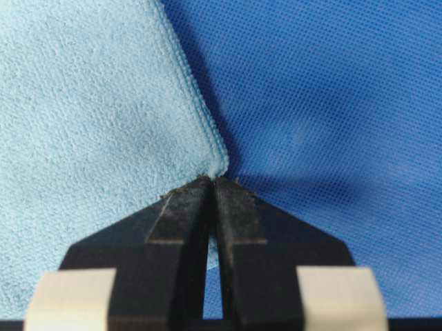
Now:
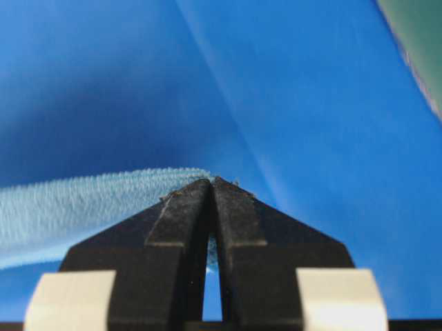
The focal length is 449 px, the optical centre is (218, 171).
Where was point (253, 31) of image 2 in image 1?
out of view
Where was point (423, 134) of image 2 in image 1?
out of view
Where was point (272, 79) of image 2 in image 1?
out of view
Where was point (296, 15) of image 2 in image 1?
out of view
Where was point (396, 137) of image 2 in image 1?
out of view
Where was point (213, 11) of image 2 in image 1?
out of view
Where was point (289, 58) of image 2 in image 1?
out of view
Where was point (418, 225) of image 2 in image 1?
out of view
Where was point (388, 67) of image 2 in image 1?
out of view
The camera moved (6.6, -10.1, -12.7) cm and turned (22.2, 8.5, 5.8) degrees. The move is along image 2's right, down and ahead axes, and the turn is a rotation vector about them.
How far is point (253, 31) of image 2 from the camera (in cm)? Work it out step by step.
Match in image 1: out of view, so can't triangulate
Estimated depth ≈ 35.0 cm
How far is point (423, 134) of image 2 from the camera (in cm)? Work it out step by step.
Match in image 1: out of view, so can't triangulate
Estimated depth ≈ 34.8 cm
